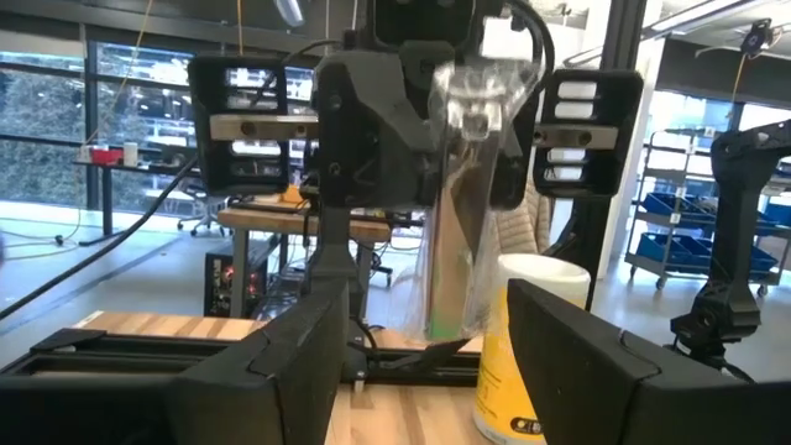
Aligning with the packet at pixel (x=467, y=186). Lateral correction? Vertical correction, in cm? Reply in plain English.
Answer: The offset is 0.8cm right and 3.0cm up.
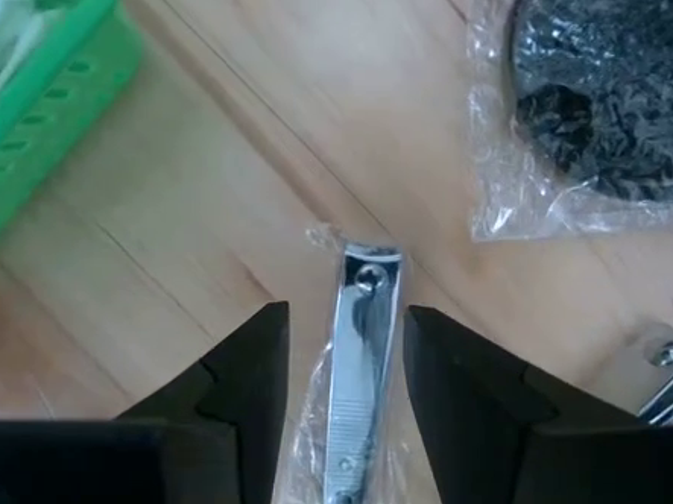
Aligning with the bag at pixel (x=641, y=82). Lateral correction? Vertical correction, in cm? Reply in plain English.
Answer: The offset is 7.2cm right and 4.9cm up.
